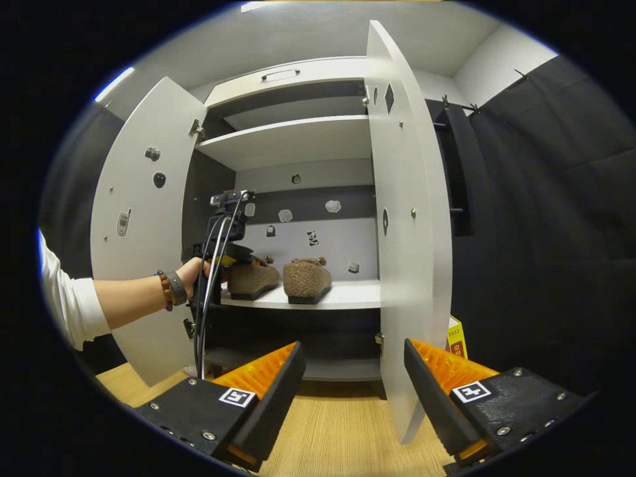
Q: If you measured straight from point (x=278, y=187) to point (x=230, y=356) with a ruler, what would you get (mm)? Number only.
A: 610
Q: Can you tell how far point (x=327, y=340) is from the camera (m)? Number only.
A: 0.532
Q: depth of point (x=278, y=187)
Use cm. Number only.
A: 70.5
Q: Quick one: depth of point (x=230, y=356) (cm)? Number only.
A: 42.8
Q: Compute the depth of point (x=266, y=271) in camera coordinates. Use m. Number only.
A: 0.422
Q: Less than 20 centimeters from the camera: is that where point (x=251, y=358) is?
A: No.
